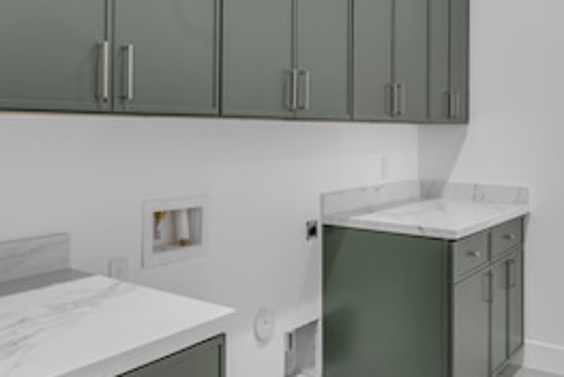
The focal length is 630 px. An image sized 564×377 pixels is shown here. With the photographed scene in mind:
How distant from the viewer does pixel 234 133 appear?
8.09 feet

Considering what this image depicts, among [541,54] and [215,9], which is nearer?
[215,9]

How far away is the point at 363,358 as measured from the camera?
2.99 m

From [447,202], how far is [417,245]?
1045mm

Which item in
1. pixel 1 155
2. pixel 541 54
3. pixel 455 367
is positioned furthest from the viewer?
pixel 541 54

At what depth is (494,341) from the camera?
328 cm

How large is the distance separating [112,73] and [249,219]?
3.92ft

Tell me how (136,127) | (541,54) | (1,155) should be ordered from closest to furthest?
1. (1,155)
2. (136,127)
3. (541,54)

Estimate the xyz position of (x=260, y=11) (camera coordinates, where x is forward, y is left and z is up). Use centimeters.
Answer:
(201, 8, 59)

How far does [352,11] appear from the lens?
2.51 m

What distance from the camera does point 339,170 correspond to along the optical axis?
3.18 m

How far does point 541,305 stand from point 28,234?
9.63 feet

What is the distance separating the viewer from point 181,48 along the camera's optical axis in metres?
1.70

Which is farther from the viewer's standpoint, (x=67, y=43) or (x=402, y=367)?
(x=402, y=367)

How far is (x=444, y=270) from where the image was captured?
2.74 metres

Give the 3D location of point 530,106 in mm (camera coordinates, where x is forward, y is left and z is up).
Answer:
(3605, -1375, 480)

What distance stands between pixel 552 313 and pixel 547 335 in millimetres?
122

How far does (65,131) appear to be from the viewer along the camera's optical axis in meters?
1.82

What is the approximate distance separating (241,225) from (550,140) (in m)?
1.98

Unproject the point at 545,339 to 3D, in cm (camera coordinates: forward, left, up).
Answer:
(369, -143, -81)

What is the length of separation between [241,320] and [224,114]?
102 cm

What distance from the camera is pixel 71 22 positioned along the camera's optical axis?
139cm
